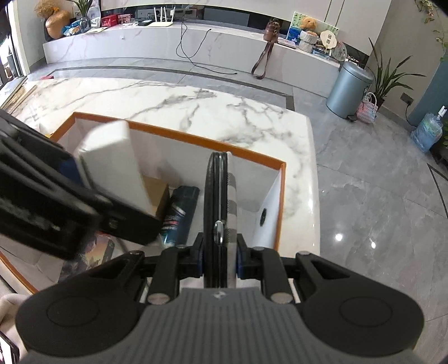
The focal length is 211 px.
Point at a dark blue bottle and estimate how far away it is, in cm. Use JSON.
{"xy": [178, 213], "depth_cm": 25.9}
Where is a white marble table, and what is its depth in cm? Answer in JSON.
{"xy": [195, 112], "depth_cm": 43.7}
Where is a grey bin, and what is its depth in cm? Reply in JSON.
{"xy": [349, 89], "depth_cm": 114.5}
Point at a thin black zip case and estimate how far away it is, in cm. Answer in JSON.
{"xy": [217, 196], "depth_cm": 10.9}
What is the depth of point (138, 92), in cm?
46.9
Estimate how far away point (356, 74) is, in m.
1.04
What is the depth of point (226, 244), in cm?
10.2
